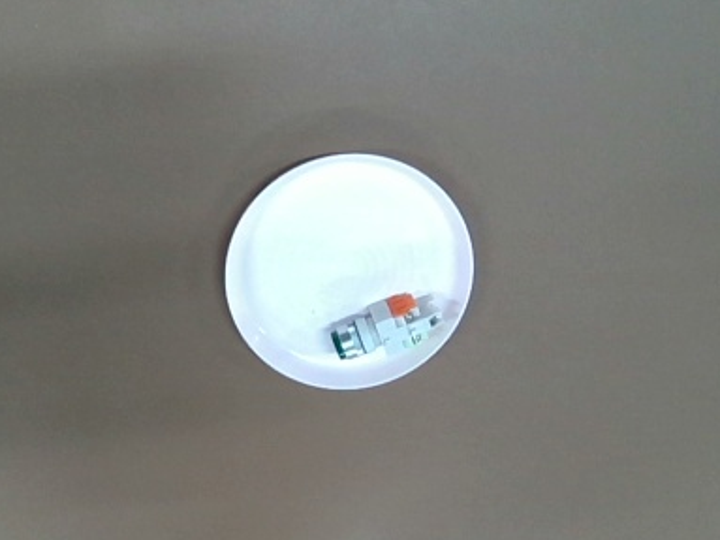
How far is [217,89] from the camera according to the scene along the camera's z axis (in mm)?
505

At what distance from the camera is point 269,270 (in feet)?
1.79

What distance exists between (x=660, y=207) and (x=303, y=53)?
0.29 meters

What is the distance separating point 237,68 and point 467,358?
0.29 metres

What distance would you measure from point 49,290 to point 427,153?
0.30 m

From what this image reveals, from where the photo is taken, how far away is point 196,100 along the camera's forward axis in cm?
50.5

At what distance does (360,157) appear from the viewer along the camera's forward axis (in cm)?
52.1

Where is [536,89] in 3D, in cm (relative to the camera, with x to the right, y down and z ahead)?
(12.2, -12.6, 53.6)

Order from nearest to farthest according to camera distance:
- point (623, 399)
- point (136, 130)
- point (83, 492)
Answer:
1. point (136, 130)
2. point (83, 492)
3. point (623, 399)

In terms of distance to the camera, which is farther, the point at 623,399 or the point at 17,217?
the point at 623,399

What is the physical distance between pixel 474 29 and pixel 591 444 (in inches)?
14.17

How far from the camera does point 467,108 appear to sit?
0.53m

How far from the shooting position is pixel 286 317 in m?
0.56

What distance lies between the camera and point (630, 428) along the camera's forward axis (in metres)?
0.64

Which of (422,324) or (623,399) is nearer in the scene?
(422,324)

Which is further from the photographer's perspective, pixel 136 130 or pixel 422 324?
pixel 422 324

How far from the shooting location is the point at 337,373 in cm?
57.3

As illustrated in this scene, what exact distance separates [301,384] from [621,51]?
1.106 ft

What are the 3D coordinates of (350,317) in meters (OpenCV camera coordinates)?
(-0.009, 0.037, 0.568)

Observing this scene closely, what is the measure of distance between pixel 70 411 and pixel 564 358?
0.41 m

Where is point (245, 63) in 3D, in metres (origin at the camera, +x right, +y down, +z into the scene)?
(-0.079, -0.141, 0.502)

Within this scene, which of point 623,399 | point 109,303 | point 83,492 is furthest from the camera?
point 623,399

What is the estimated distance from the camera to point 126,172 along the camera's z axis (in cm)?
51.3
